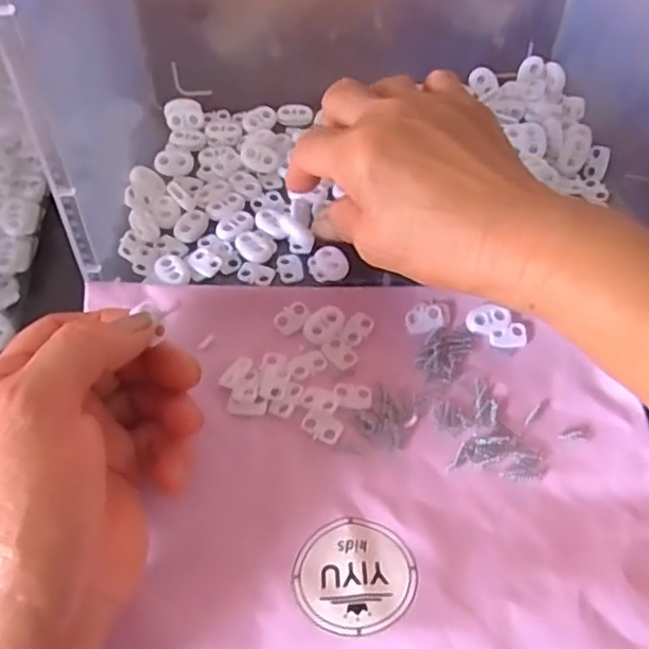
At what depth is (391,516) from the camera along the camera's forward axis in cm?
28.0

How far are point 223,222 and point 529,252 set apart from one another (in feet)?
0.563

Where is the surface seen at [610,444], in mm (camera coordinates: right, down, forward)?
(127, 54, 299)

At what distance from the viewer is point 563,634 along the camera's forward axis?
0.246 m

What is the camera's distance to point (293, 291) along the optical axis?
339mm

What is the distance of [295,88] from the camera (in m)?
0.410

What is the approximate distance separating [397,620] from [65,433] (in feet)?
0.448

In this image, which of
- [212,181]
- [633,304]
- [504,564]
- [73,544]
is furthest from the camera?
[212,181]

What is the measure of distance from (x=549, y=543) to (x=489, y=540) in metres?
0.024

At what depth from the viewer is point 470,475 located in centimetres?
29.3

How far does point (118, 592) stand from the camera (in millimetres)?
226

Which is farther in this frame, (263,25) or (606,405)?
(263,25)

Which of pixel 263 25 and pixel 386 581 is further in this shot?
pixel 263 25

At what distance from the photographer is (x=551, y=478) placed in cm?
29.1

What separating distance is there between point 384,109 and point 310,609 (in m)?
0.205

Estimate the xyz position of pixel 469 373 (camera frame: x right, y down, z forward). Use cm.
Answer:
(6.9, 2.4, 32.1)

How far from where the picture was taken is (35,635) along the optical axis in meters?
0.201

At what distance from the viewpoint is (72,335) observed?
0.239 meters

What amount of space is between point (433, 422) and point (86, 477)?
0.506 feet

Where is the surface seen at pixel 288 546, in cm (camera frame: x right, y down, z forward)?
(-1.5, 9.1, 27.4)

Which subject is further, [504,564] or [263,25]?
[263,25]

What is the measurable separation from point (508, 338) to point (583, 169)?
12.0 cm

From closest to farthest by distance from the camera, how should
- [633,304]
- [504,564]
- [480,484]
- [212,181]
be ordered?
1. [633,304]
2. [504,564]
3. [480,484]
4. [212,181]
